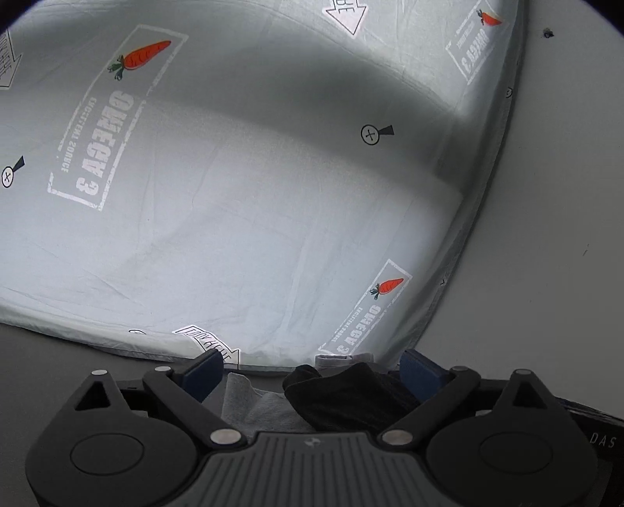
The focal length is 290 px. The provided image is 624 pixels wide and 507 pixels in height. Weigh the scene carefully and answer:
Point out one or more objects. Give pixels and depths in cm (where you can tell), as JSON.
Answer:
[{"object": "plain white wall", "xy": [553, 233], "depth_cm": 33.0}, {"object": "dark grey band", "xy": [58, 351]}, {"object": "grey garment", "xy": [249, 406]}, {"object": "pale sheet", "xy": [233, 218], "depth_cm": 40.1}, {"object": "black garment", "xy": [351, 394]}]

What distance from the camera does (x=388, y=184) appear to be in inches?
17.80

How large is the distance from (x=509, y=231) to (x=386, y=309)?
0.291 m

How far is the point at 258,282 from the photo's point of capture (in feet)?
1.551

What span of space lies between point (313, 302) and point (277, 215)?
181mm

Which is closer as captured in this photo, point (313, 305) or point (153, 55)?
point (153, 55)

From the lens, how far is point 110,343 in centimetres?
37.6

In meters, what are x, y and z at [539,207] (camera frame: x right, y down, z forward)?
(0.371, -0.119, 0.357)

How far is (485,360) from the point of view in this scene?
1.369 ft

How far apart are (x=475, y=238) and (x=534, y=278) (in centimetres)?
15.4

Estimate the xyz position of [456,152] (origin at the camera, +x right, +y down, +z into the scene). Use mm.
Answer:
(270, -236, 454)

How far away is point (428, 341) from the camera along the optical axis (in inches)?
22.10

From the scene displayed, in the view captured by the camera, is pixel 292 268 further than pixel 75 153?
Yes

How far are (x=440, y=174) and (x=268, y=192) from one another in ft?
1.015

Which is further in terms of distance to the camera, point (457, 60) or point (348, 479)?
point (457, 60)

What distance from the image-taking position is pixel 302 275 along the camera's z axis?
0.491 m

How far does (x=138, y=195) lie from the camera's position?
0.334 m

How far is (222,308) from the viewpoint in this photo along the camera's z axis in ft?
1.567
